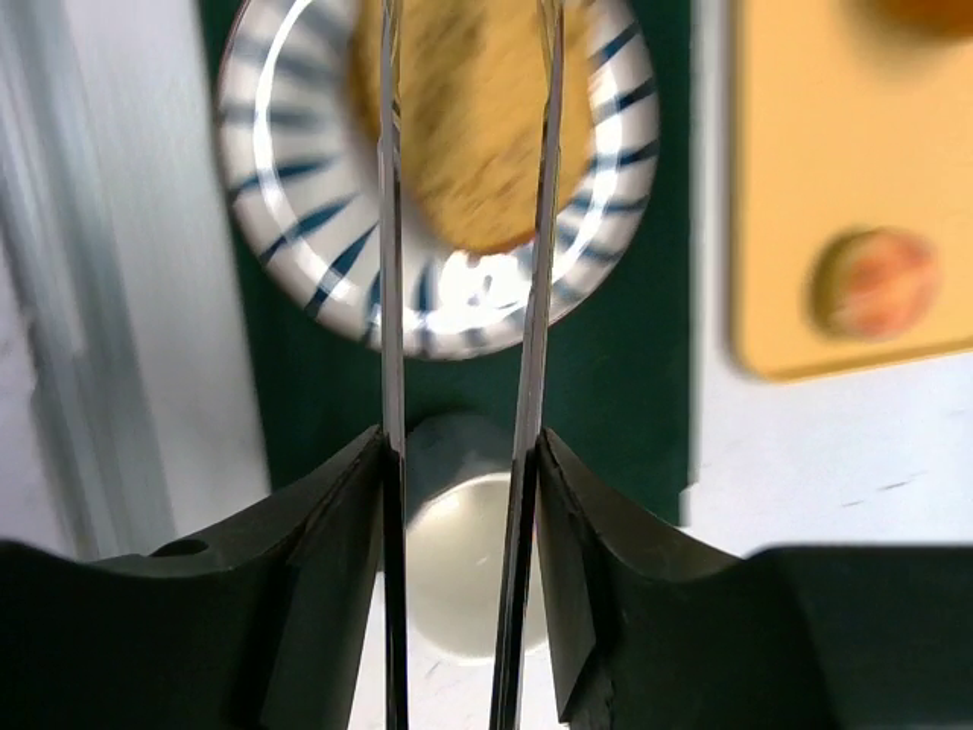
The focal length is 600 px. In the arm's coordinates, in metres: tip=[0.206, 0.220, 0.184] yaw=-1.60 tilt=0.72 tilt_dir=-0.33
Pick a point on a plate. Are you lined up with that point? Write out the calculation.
Plate: pixel (298, 158)
Spot straight below the gripper: (396, 345)
Gap right in the image ≈ -0.043 m
Gap up in the image ≈ 0.087 m
Image right, in the arm's axes = (cos(yaw), sin(yaw)) = (cos(-1.60), sin(-1.60)) = (-0.029, -1.000)
Image up, in the arm's axes = (-sin(yaw), cos(yaw)) = (1.000, -0.029)
Move = gap right · image right + gap up · image up = -0.043 · (-0.029, -1.000) + 0.087 · (1.000, -0.029) = (0.088, 0.040) m
New position = tip + move = (0.206, 0.220) + (0.088, 0.040) = (0.294, 0.260) m
Distance to move = √(0.088² + 0.040²) = 0.097 m
Lined up (within 0.02 m)? 0.097 ≥ 0.02, so no
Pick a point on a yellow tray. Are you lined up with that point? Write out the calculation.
Yellow tray: pixel (856, 105)
Spot straight below the gripper: (396, 345)
Gap right in the image ≈ 0.270 m
Gap up in the image ≈ 0.133 m
Image right, in the arm's axes = (cos(yaw), sin(yaw)) = (cos(-1.60), sin(-1.60)) = (-0.029, -1.000)
Image up, in the arm's axes = (-sin(yaw), cos(yaw)) = (1.000, -0.029)
Move = gap right · image right + gap up · image up = 0.270 · (-0.029, -1.000) + 0.133 · (1.000, -0.029) = (0.125, -0.274) m
New position = tip + move = (0.206, 0.220) + (0.125, -0.274) = (0.331, -0.054) m
Distance to move = √(0.125² + (-0.274)²) = 0.301 m
Lined up (within 0.02 m)? 0.301 ≥ 0.02, so no
